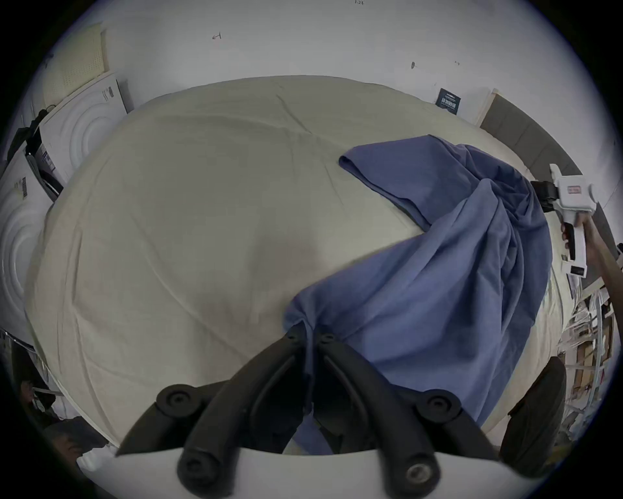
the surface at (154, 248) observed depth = 0.125 metres
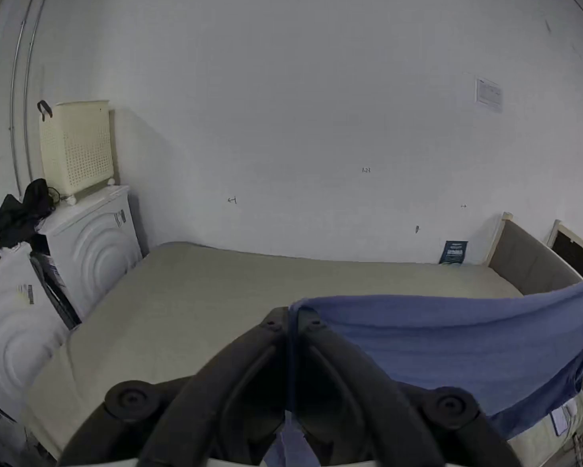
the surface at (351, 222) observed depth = 1.097 metres
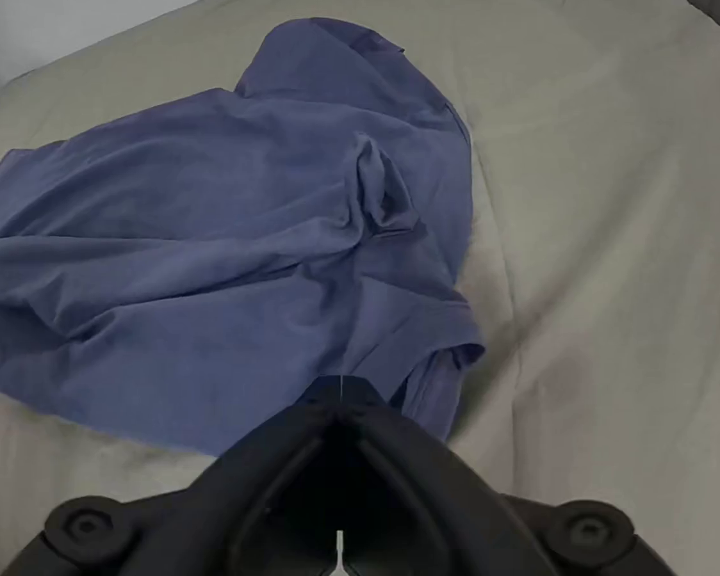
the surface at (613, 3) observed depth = 0.335 metres
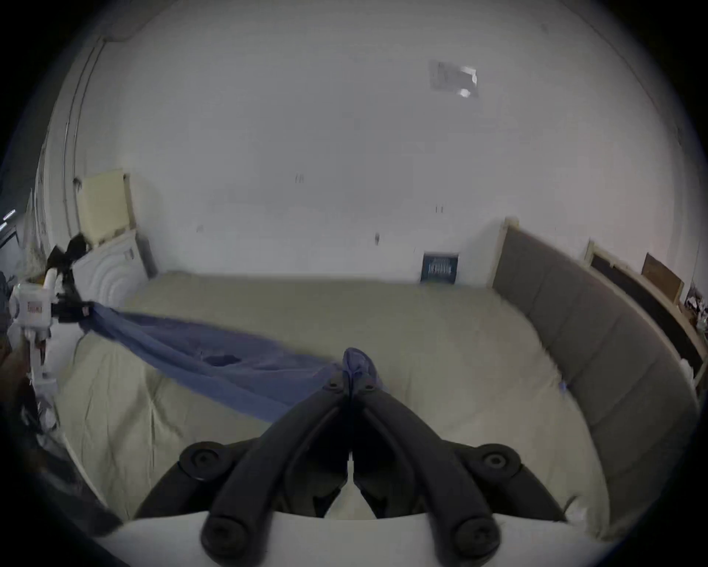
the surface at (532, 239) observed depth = 0.583 metres
